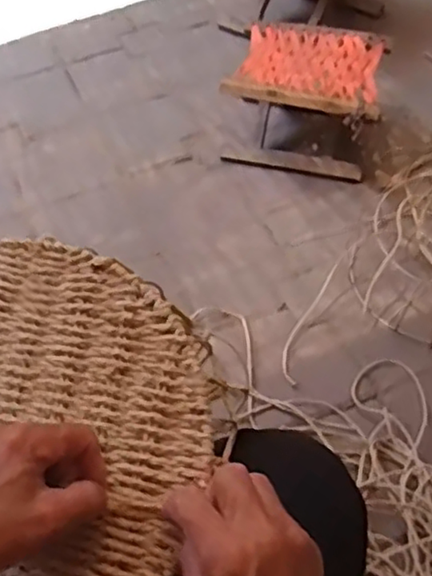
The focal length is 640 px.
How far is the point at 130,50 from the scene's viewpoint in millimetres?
1610

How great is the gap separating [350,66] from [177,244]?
468 millimetres

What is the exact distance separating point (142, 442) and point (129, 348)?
0.064 meters

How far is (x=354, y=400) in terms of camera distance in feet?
3.349

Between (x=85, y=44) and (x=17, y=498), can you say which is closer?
(x=17, y=498)

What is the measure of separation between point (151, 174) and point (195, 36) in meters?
0.526

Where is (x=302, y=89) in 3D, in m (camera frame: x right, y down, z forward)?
(0.154, -0.357, 1.179)

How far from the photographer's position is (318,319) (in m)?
1.117

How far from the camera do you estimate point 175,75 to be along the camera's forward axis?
150.6 cm

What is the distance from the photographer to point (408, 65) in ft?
5.396

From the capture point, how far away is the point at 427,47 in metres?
1.681

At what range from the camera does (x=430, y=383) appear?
1036mm

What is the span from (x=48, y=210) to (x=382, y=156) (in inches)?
27.65

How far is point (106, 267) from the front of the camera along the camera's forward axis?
0.451 m

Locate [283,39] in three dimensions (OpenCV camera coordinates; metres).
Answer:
(0.131, -0.490, 1.295)

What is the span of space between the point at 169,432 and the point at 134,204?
91.4 centimetres

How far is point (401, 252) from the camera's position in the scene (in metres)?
1.205

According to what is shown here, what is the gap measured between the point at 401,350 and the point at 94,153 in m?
0.737

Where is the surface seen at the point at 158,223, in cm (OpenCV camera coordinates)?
(-11.3, -12.3, 123.5)

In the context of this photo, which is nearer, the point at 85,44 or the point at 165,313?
the point at 165,313

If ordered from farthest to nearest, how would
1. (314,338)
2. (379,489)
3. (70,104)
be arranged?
(70,104)
(314,338)
(379,489)

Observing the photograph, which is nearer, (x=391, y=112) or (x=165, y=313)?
(x=165, y=313)

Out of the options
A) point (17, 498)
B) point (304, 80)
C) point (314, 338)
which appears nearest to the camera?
point (17, 498)
